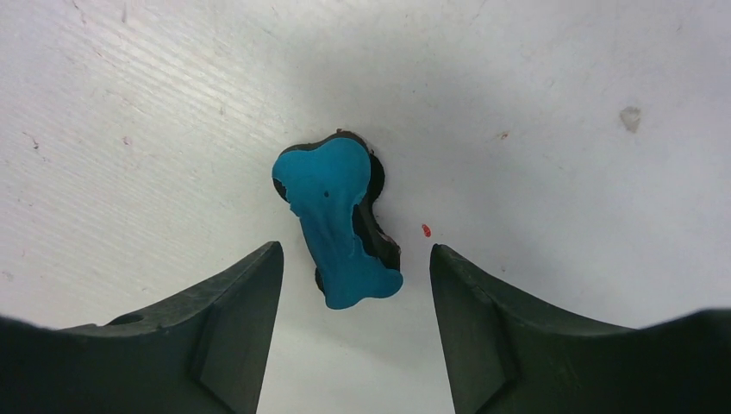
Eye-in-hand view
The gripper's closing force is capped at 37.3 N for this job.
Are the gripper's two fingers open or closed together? The two fingers are open, with a gap between them.
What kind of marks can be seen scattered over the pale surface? Small specks and stains
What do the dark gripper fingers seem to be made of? They seem to be made of black plastic or rubber.
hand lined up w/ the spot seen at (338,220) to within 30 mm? Yes.
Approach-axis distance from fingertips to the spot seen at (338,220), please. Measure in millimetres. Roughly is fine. 6 mm.
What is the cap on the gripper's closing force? 37.3 N
